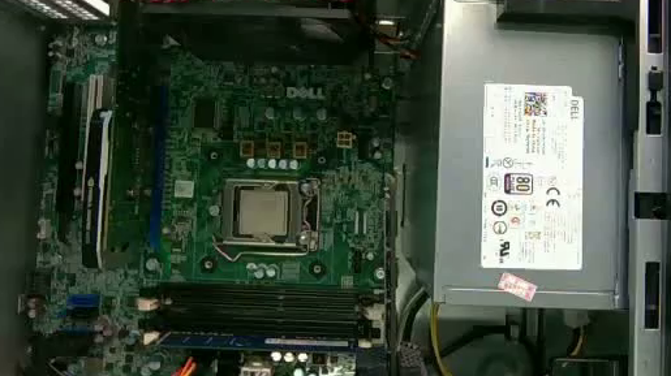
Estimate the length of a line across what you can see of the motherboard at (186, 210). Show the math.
Real size ≈ 24.1 cm
Edge pixels: (42, 195), (389, 232)
Size in the image = √((389 − 42)² + (232 − 195)²) = 349 px
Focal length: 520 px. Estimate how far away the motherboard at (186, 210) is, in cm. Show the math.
Distance from the camera = focal length × real size ÷ size in the image = 520 × 24.1 ÷ 349 = 35.9 cm
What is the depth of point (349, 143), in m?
0.352
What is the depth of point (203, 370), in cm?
33.4
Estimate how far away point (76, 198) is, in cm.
35.0
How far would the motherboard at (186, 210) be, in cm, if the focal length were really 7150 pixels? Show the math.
Distance from the camera = focal length × real size ÷ size in the image = 7150 × 24.1 ÷ 349 = 493.7 cm
